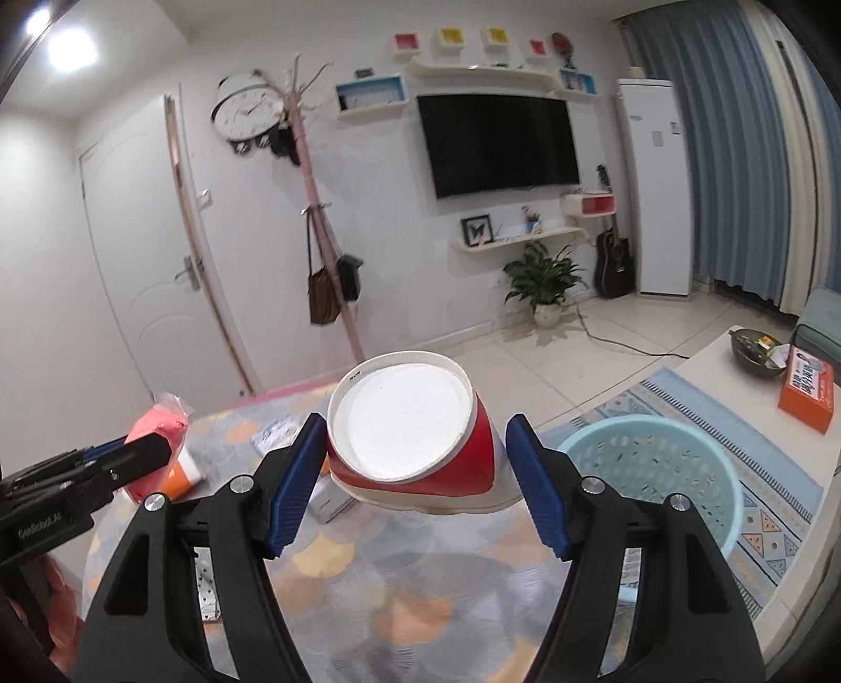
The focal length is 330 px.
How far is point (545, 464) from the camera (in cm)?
8.2
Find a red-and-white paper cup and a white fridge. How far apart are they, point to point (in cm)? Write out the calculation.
Red-and-white paper cup: pixel (416, 440), depth ≈ 9.0 cm
White fridge: pixel (649, 112), depth ≈ 141.1 cm
Difference in the image plane ≈ 232.5 cm
Depth difference = 141.1 - 9.0 = 132.1 cm
Total distance = √(difference in the image plane² + depth difference²) = √(232.5² + 132.1²) = 267.4 cm
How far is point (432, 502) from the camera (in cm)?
11.0
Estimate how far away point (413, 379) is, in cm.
10.6
